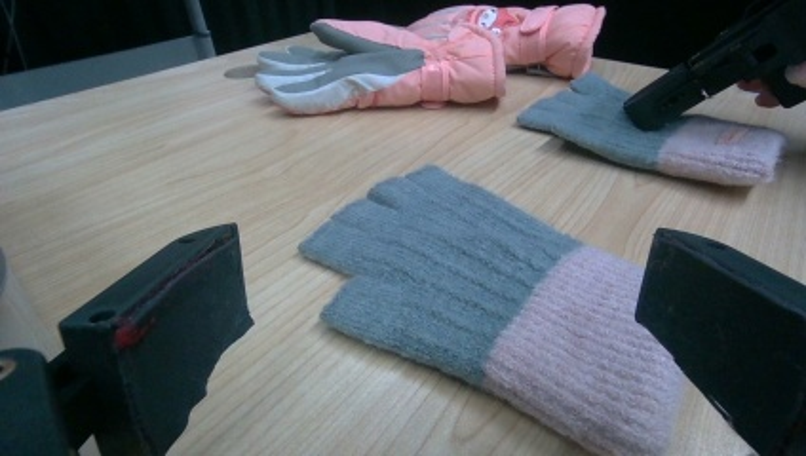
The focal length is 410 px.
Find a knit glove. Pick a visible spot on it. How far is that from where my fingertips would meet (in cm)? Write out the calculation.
Where the fingertips would meet: at (438, 255), depth ~ 11.4 cm
Knit glove: at (481, 295), depth ~ 15.9 cm
Forward = object depth - fingertip depth = 15.9 - 11.4 = 4.5 cm
Right of the fingertips ~ 2.1 cm
Down from the fingertips ~ 1.8 cm
Distance = sqrt(forward**2 + right**2 + down**2) = sqrt(4.5**2 + 2.1**2 + 1.8**2) = 5.3 cm
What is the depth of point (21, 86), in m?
1.061
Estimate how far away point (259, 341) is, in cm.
15.8
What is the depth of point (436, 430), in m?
0.129
